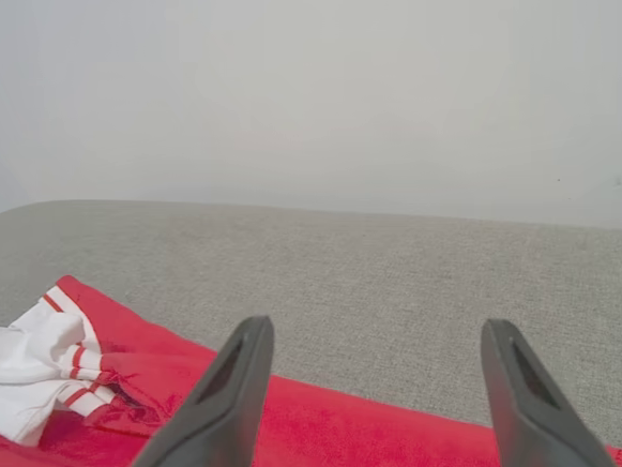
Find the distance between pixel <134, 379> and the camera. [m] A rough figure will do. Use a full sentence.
The estimated depth of pixel <134, 379> from the camera is 0.30 m.
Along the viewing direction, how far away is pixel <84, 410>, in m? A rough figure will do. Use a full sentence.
Measured from the camera, pixel <84, 410> is 0.29 m away.
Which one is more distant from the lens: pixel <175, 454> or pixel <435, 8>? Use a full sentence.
In this photo, of pixel <175, 454> and pixel <435, 8>, the more distant one is pixel <435, 8>.
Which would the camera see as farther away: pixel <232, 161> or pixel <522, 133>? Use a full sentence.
Between pixel <232, 161> and pixel <522, 133>, the more distant from the lens is pixel <232, 161>.
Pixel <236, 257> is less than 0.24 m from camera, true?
no
